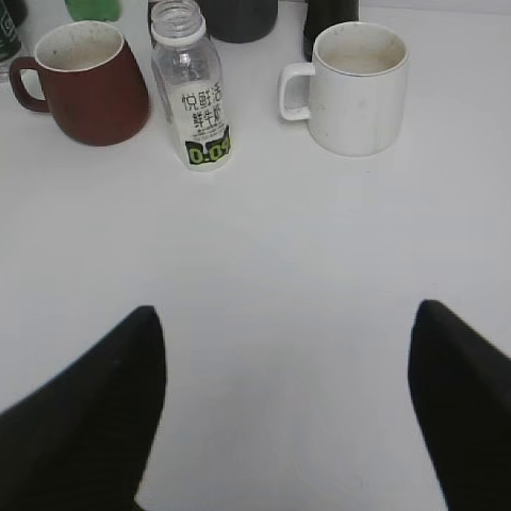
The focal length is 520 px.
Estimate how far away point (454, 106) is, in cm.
51.6
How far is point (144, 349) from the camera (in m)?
0.104
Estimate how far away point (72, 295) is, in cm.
39.3
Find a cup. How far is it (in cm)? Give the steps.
Position in the image: (352, 85)
Edge pixels: (335, 153), (349, 21)
Size in pixels = √((349 − 335)² + (153 − 21)²) = 133 px
True size ≈ 11.5 cm
Depth = focal length × true size ÷ size in pixels = 520 × 11.5 ÷ 133 = 45.0 cm
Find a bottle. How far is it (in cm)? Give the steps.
Position in the image: (187, 69)
Edge pixels: (160, 93), (221, 75)
Size in pixels = √((221 − 160)² + (93 − 75)²) = 64 px
True size ≈ 5.0 cm
Depth = focal length × true size ÷ size in pixels = 520 × 5.0 ÷ 64 = 40.6 cm
